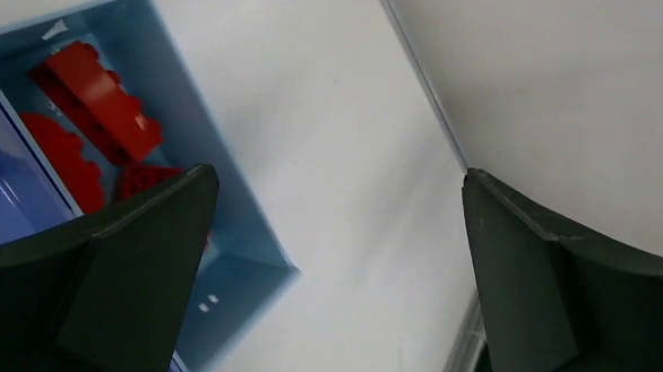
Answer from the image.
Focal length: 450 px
left or right the light blue bin @ x=244, y=269:
Left
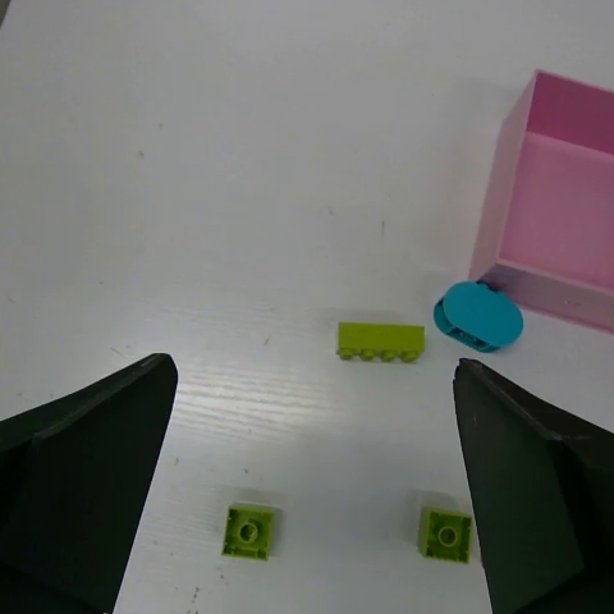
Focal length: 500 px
left or right the narrow pink bin @ x=594, y=239:
Right
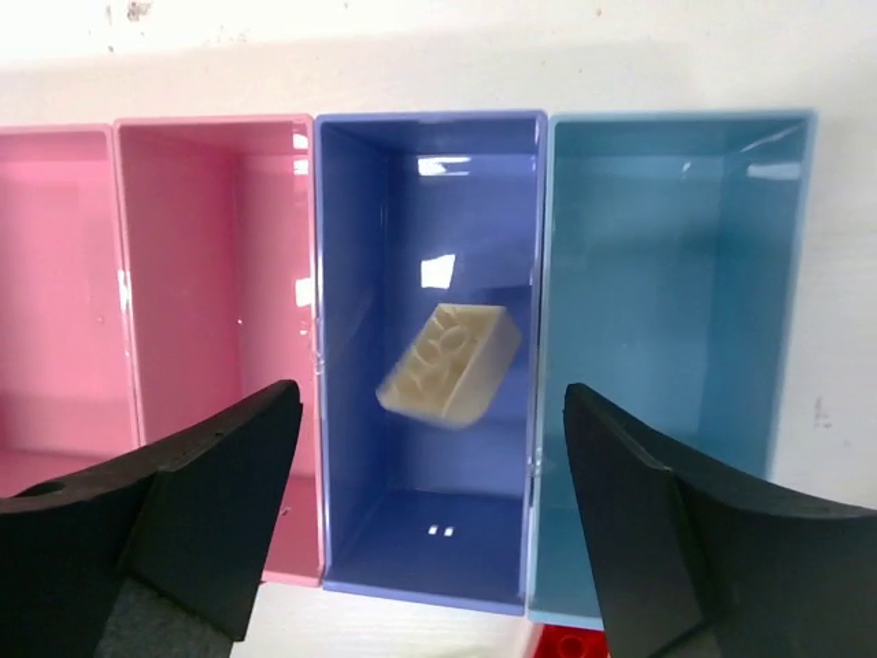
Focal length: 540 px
left or right the light blue plastic bin @ x=674, y=218:
Right
